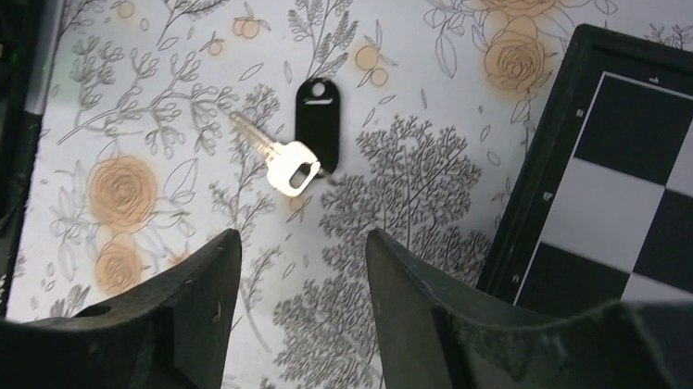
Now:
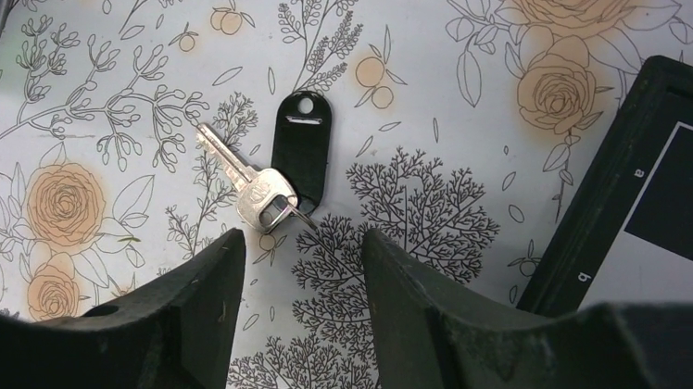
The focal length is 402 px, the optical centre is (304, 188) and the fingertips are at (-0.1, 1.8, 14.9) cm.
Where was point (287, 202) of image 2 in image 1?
[310, 168]
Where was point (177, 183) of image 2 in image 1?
[217, 163]
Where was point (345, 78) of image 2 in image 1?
[347, 64]
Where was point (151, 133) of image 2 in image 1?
[191, 124]
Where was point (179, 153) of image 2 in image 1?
[217, 138]
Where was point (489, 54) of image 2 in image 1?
[460, 35]
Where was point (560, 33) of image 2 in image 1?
[512, 14]
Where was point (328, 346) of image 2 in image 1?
[355, 282]
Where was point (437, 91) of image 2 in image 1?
[422, 68]
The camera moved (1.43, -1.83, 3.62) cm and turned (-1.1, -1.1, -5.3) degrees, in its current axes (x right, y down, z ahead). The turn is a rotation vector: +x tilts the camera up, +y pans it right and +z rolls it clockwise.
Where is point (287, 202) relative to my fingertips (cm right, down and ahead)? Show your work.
In image 1: (310, 168)
Lens distortion: small
Without the rotation = (310, 168) rotated by (1.1, 1.1, 5.3) degrees = (320, 161)
Disparity in y = 161 − 202 = -41 px
Pixels from centre = 161 − 188 = -27 px
Depth = (focal length × move down − pixels from centre × move ahead) / disparity = (402 × (-1.83) − (-27) × 3.62) / (-41) = (-735.66 − (-97.74)) / (-41) = -637.92 / (-41) = 15.6 cm
Right of the camera = (x − centre x) × depth / focal length = (287 − 304) × 15.6 / 402 = -0.7 cm
Down from the camera = (y − centre y) × depth / focal length = (202 − 188) × 15.6 / 402 = 0.5 cm
Offset = (right, down, depth) − fingertips = (-0.7, 0.5, 15.6) − (-0.1, 1.8, 14.9) = (-0.6, -1.3, 0.7) cm
Would closing now pinch that exact spot? maybe
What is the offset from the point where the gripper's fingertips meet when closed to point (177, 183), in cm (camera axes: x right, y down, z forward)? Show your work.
In image 1: (217, 163)
Lens distortion: small
Without the rotation = (217, 163) rotated by (1.1, 1.1, 5.3) degrees = (228, 148)
Disparity in x = 228 − 177 = 51 px
Pixels from centre = 228 − 304 = -76 px
Depth = (focal length × move right − pixels from centre × move ahead) / disparity = (402 × 1.43 − (-76) × 3.62) / 51 = (574.86 − (-275.12)) / 51 = 849.98 / 51 = 16.7 cm
Right of the camera = (x − centre x) × depth / focal length = (177 − 304) × 16.7 / 402 = -5.3 cm
Down from the camera = (y − centre y) × depth / focal length = (183 − 188) × 16.7 / 402 = -0.2 cm
Offset = (right, down, depth) − fingertips = (-5.3, -0.2, 16.7) − (-0.1, 1.8, 14.9) = (-5.2, -2.0, 1.8) cm
Would closing now pinch that exact spot? no
